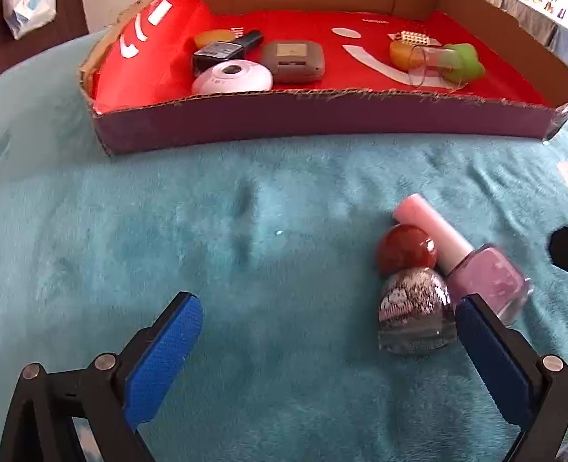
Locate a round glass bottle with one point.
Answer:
[414, 315]

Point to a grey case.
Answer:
(292, 61)

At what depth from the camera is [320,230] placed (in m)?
0.147

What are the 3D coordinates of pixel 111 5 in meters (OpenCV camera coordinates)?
(-0.825, -0.968, 0.942)

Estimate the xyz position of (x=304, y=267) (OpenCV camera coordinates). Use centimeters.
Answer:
(0.9, 1.6, 13.6)

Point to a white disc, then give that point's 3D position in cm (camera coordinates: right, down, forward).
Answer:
(232, 79), at (-3.4, -9.3, 17.4)

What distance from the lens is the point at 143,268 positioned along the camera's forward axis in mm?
135

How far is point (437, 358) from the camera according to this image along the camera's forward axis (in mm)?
111

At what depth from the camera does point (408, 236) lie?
0.121m

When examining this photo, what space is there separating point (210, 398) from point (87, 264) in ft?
0.297

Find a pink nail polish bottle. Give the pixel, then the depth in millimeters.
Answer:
(486, 277), 112 millimeters

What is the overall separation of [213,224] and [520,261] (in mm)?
167

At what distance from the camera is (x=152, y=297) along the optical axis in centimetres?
12.7

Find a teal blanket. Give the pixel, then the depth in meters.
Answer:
[255, 240], 0.143 meters

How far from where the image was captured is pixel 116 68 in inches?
6.38

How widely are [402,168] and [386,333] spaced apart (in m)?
0.102

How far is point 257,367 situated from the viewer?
11.2 cm

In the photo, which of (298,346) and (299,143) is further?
(299,143)

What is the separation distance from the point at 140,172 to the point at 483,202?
0.207m

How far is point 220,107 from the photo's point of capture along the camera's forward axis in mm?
147

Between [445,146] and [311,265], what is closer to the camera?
[311,265]

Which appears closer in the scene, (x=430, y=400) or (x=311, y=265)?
(x=430, y=400)

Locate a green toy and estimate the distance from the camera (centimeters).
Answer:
(464, 63), 20.4 centimeters
